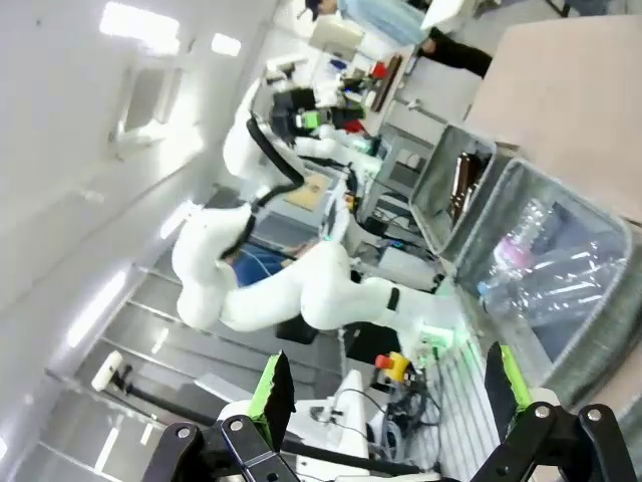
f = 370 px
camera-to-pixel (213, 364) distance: 3.20 m
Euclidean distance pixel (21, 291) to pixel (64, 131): 1.06 m
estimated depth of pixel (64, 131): 1.78 m
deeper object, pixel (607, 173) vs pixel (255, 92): pixel (255, 92)
